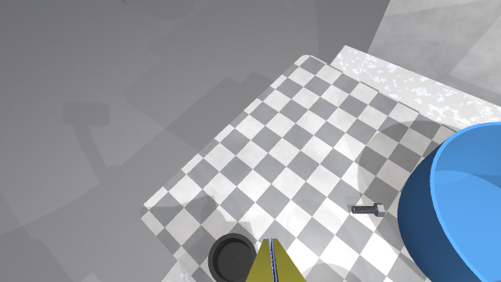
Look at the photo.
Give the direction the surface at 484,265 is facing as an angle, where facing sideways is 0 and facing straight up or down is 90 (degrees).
90°

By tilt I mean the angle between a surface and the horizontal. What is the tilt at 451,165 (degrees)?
73°

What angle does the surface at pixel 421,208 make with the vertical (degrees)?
1°

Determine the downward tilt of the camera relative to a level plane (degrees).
61°

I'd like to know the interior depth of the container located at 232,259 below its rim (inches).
1.0 inches

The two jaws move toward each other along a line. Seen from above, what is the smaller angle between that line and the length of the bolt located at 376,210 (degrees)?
1°

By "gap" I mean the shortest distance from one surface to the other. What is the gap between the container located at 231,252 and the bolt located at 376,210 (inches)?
4.2 inches

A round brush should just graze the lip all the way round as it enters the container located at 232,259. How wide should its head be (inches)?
1.4 inches

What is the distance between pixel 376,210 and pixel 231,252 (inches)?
6.0 inches

